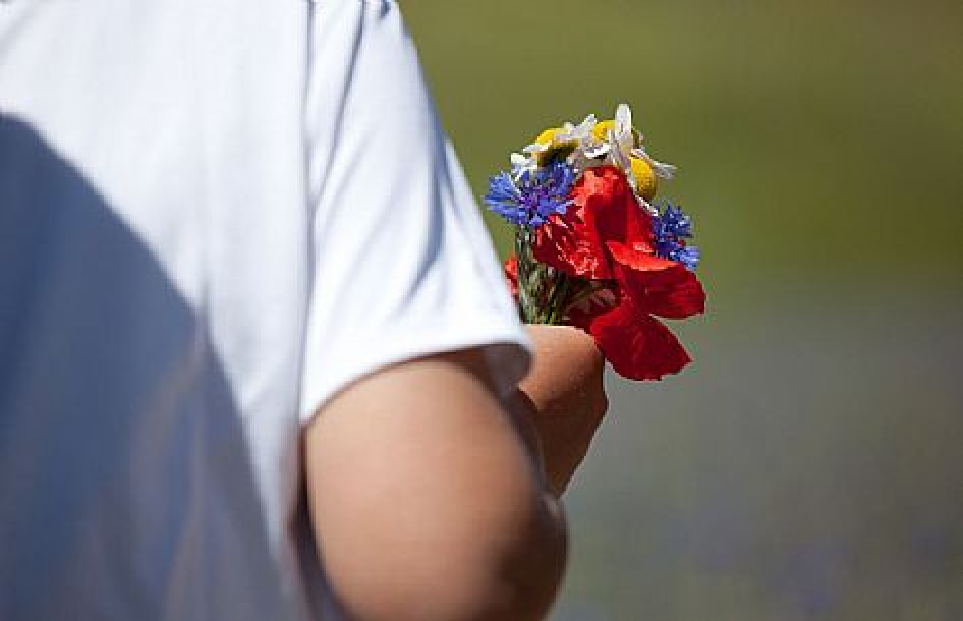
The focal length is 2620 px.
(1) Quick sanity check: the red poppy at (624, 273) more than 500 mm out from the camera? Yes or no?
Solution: yes
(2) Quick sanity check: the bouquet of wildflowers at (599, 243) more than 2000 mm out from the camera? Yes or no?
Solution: no
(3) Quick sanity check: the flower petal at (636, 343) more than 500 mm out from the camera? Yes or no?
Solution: yes
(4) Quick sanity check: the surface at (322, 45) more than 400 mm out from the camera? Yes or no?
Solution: yes
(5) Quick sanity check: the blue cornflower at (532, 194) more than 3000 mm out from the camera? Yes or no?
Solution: no
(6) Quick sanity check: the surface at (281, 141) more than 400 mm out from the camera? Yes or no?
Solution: yes
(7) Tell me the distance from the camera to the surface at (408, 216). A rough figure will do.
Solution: Approximately 728 mm.
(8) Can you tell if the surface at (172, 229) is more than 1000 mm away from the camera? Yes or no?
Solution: no
